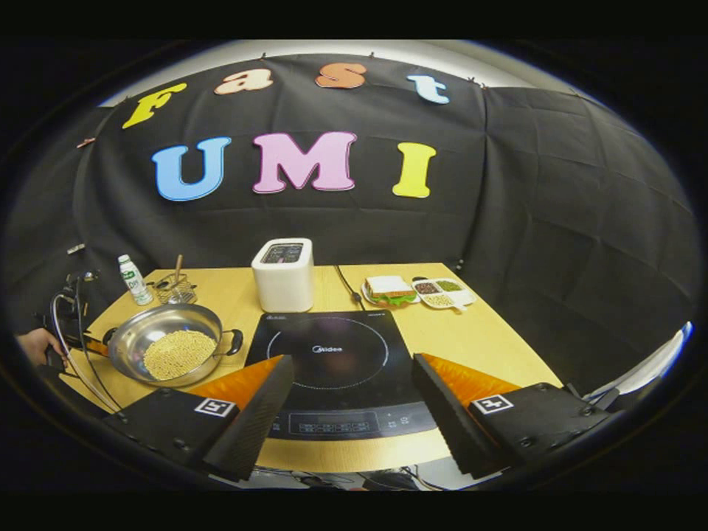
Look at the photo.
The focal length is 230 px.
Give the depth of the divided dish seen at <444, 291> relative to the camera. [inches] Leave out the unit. 23.0
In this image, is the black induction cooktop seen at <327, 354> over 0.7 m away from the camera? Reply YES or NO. NO
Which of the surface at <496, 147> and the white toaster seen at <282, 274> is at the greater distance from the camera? surface at <496, 147>
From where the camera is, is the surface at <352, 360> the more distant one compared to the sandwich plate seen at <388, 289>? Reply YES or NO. NO
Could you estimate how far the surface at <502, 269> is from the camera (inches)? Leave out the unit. 31.8
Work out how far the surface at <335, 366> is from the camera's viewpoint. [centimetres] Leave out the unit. 30.9
